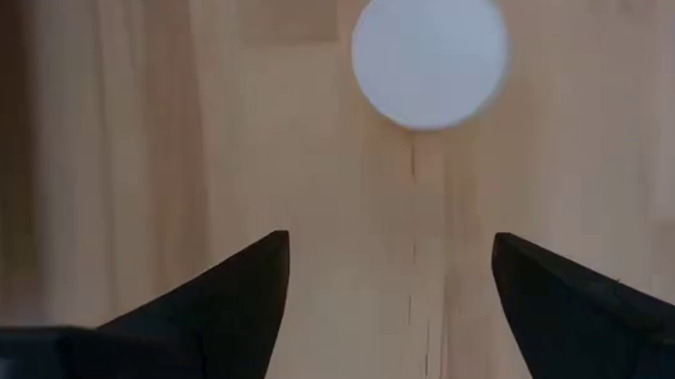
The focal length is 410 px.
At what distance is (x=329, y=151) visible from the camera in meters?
0.18

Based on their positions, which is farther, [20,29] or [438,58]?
[20,29]

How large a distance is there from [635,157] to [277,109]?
159 mm

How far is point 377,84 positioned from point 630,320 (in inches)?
3.20

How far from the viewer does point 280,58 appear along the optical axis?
18.5 centimetres

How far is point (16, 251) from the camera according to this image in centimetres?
20.5

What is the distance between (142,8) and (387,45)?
0.452ft

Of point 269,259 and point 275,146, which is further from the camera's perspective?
point 275,146

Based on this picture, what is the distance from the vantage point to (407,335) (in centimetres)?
18.5

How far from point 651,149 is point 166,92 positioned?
219 mm

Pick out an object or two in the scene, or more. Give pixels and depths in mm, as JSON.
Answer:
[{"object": "white cap", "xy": [431, 50], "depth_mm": 111}]

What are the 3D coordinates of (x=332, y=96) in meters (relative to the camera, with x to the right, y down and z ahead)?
(-0.002, -0.042, 0.183)

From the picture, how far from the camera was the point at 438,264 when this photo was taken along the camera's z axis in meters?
0.18

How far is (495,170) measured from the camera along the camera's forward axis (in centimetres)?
17.6

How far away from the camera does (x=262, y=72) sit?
18.6 centimetres

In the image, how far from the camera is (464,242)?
0.18 metres

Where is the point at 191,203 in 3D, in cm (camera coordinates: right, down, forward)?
(-6.7, 0.7, 19.4)

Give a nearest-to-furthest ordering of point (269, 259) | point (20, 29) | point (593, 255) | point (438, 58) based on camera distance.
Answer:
point (269, 259) → point (438, 58) → point (593, 255) → point (20, 29)
